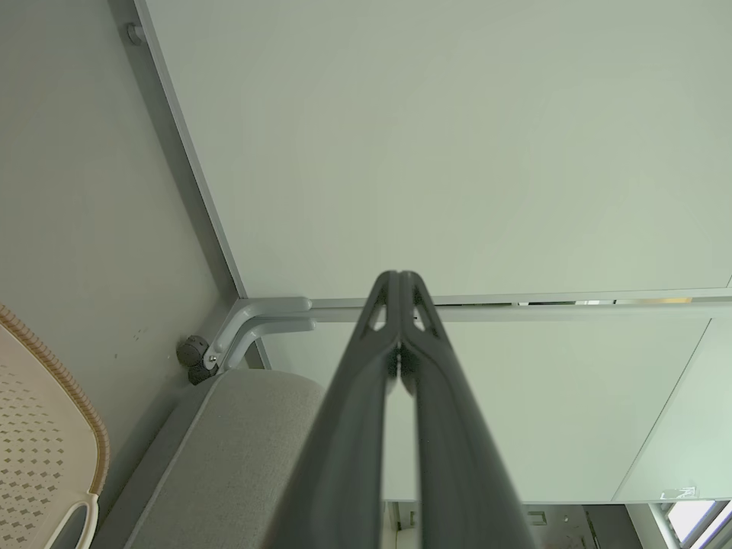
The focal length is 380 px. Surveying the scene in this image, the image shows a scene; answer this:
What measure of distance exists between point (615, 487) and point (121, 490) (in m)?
1.529

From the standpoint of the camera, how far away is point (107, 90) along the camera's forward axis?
2.061 feet

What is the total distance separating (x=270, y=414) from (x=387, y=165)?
19.99 inches

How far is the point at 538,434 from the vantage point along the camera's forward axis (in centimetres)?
116.2

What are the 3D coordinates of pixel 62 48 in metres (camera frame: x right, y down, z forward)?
(-0.450, -0.336, 0.544)

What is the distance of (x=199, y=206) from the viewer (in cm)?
88.5

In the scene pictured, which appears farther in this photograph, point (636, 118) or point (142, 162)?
point (142, 162)

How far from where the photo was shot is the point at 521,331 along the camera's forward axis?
0.927 m

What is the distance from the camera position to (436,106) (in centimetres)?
64.3

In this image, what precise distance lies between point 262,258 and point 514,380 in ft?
2.473

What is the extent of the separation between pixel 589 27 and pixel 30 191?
0.851m

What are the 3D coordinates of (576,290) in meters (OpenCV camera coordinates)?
(0.493, 0.038, 0.844)

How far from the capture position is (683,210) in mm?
695

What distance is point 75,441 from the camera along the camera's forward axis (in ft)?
1.419

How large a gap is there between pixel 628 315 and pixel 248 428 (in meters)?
0.880

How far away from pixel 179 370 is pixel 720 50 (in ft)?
3.787

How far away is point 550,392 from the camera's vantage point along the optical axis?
1.045m

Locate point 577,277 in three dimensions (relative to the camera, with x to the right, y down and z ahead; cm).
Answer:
(48.5, 0.7, 82.3)

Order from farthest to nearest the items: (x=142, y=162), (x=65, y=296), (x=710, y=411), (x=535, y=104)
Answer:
(x=710, y=411) → (x=142, y=162) → (x=535, y=104) → (x=65, y=296)

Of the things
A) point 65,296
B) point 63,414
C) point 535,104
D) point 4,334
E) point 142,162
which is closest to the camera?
point 4,334

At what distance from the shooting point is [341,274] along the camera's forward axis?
2.902 ft

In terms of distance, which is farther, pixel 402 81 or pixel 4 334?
pixel 402 81

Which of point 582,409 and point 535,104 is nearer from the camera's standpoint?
point 535,104
